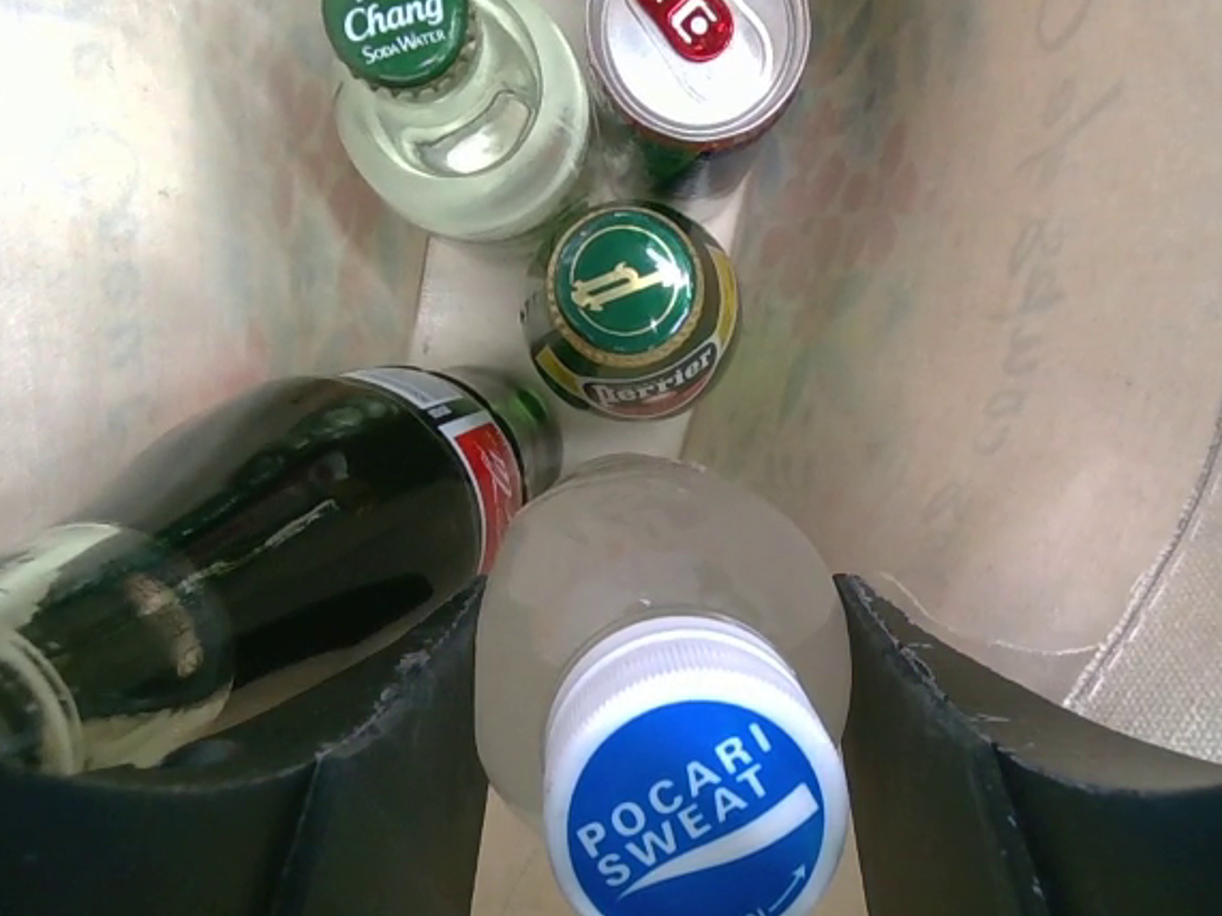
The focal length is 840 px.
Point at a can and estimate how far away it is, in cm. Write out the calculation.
Pixel: (696, 52)
Edge pixels: (598, 85), (797, 85)
Apparent span = 797 - 598 = 199 px
Actual span ≈ 4.6 cm
Depth = focal length × actual span / apparent span = 840 × 4.6 / 199 = 19.4 cm
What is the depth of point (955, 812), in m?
0.08
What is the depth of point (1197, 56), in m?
0.12
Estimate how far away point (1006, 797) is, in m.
0.07
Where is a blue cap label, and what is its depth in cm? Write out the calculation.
Pixel: (696, 827)
Edge pixels: (568, 825), (825, 825)
Apparent span = 825 - 568 = 257 px
Actual span ≈ 2.8 cm
Depth = focal length × actual span / apparent span = 840 × 2.8 / 257 = 9.2 cm
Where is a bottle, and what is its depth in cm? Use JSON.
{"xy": [662, 651], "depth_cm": 9.3}
